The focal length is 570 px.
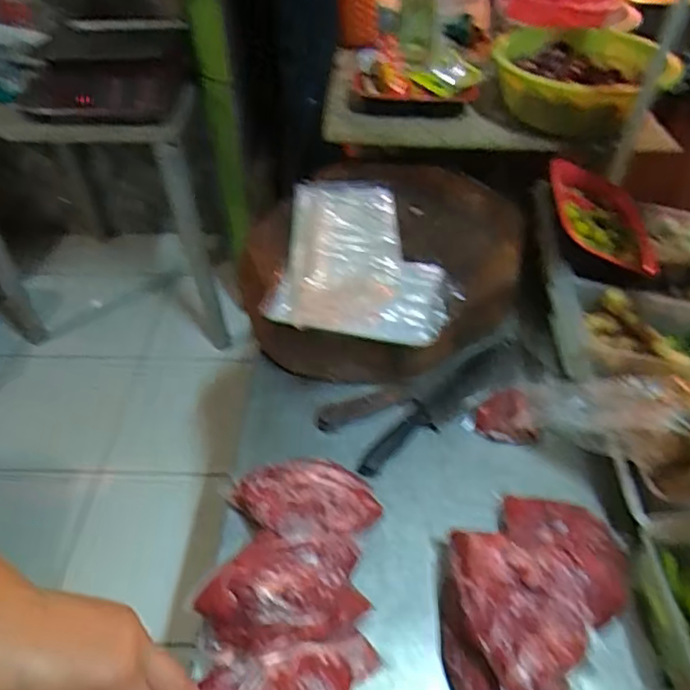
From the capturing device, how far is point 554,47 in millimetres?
1039

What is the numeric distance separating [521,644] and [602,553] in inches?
5.82

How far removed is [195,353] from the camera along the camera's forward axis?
1683 millimetres

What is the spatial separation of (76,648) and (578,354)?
59.4cm

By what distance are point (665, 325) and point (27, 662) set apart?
819 millimetres

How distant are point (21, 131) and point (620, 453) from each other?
4.579ft

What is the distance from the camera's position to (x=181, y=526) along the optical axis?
1380mm

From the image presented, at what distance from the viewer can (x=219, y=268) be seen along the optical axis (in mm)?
2135

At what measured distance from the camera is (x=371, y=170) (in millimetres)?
1051

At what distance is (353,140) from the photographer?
3.184ft

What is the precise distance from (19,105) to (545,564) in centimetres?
139.8

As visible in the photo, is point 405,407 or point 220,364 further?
point 220,364

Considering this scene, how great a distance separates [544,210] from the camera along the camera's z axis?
875mm

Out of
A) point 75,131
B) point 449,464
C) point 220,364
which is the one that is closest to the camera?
point 449,464

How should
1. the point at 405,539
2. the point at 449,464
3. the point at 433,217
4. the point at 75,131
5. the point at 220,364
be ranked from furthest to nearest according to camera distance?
the point at 220,364 → the point at 75,131 → the point at 433,217 → the point at 449,464 → the point at 405,539

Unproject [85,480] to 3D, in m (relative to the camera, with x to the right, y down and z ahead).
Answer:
(-0.637, 0.333, 1.409)

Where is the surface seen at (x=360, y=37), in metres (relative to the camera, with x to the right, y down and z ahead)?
(0.035, -0.706, 1.318)

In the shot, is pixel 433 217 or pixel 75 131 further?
pixel 75 131

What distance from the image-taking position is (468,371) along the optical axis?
0.791 m

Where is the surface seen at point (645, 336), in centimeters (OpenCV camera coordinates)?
(38.6, -1.1, 73.8)

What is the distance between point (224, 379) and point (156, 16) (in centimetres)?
89.5

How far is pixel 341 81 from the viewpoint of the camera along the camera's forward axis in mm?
1116

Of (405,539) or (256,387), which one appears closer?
(405,539)
